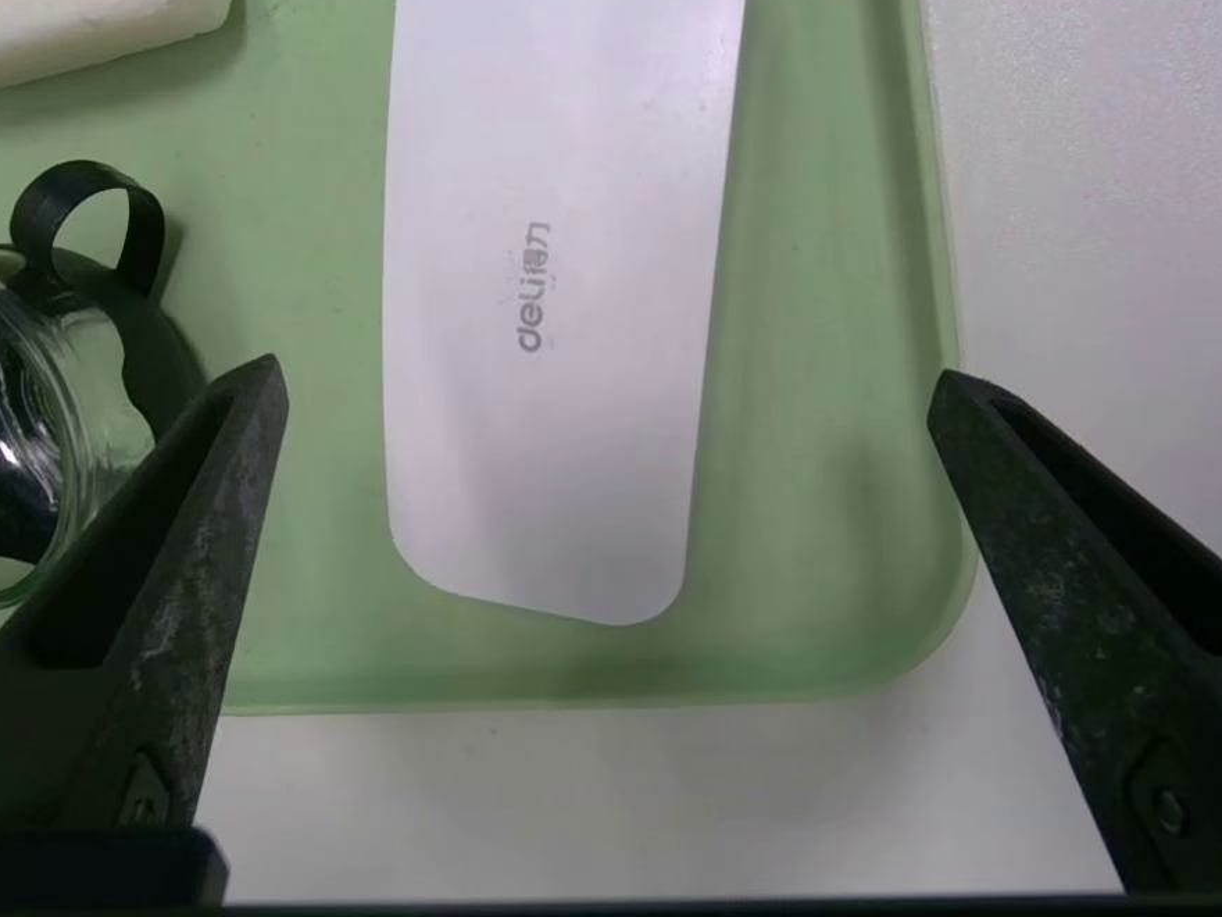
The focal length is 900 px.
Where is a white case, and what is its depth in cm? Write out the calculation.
Pixel: (554, 278)
Edge pixels: (383, 240), (714, 276)
Apparent span = √((714 − 383)² + (276 − 240)²) = 333 px
True span ≈ 6.0 cm
Depth = focal length × true span / apparent span = 900 × 6.0 / 333 = 16.2 cm
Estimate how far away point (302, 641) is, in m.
0.229
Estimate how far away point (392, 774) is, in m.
0.233
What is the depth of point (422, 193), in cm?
15.8
